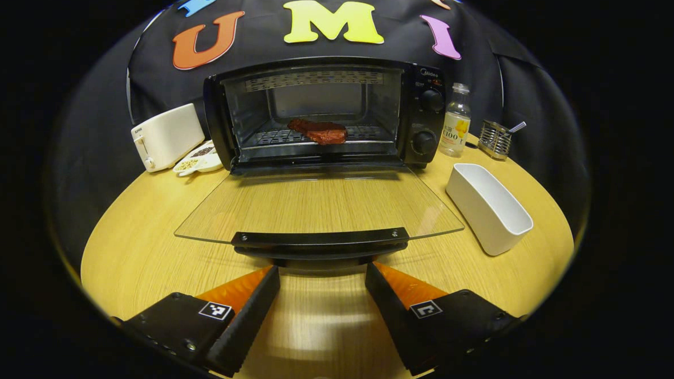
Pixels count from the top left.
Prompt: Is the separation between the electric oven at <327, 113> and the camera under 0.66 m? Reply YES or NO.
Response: YES

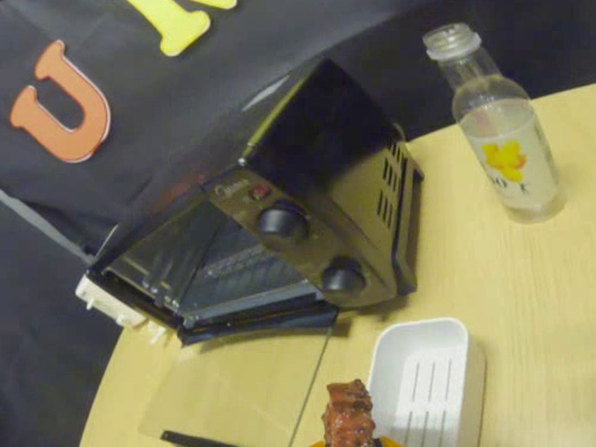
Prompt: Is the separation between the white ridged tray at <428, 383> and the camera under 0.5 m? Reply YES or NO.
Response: YES

